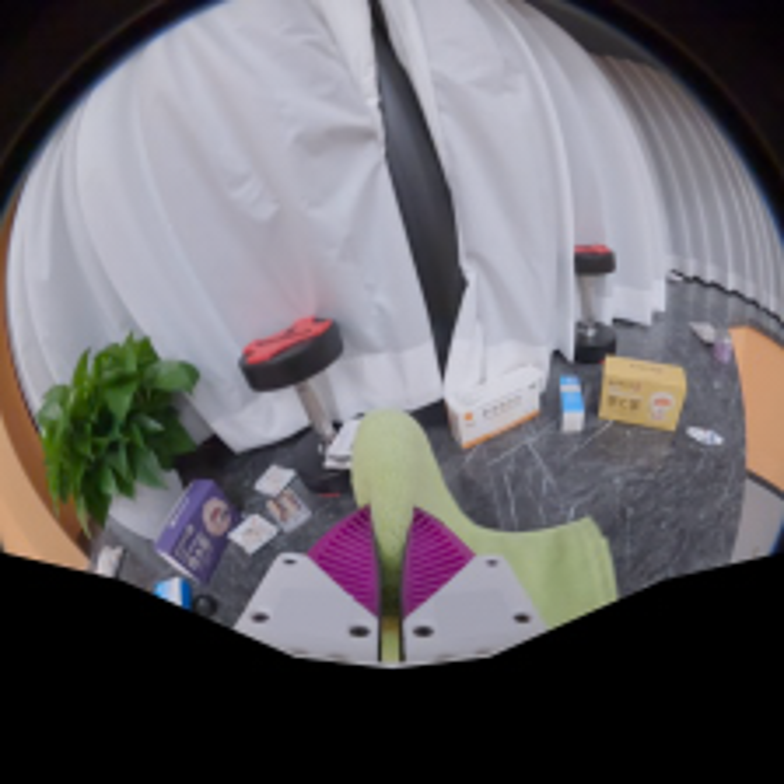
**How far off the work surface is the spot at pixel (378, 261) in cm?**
approx. 32.2 centimeters

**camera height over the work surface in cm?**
approx. 36.9 centimeters

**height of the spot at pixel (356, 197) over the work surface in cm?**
approx. 42.3 centimeters

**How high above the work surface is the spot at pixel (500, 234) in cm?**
approx. 32.4 centimeters

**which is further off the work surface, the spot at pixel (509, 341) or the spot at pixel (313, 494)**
the spot at pixel (509, 341)

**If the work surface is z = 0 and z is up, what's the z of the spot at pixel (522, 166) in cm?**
approx. 43.4 centimeters

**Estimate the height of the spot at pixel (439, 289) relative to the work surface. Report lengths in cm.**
approx. 25.2 centimeters

